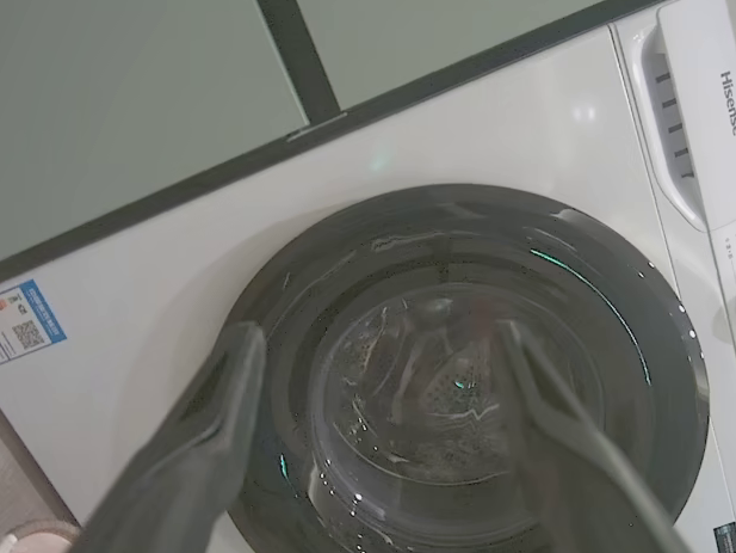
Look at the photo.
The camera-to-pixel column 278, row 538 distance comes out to 62.5 cm.
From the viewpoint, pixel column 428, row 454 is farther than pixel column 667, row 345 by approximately 12.0 cm.
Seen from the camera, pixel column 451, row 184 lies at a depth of 49.1 cm.
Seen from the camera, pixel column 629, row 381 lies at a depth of 55.2 cm.
